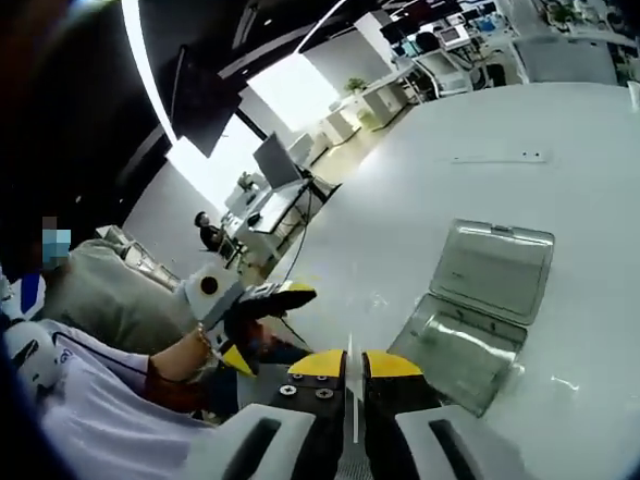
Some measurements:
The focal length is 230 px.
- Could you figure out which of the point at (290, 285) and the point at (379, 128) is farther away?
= point at (379, 128)
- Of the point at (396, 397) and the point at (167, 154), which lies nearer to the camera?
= point at (396, 397)
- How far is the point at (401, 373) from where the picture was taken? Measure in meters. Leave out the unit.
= 0.08
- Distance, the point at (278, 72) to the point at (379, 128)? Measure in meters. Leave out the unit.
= 2.60
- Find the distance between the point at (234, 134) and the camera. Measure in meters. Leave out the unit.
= 3.82
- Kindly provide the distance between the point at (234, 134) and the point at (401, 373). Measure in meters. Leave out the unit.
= 4.59
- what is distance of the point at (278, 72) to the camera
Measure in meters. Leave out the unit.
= 3.96
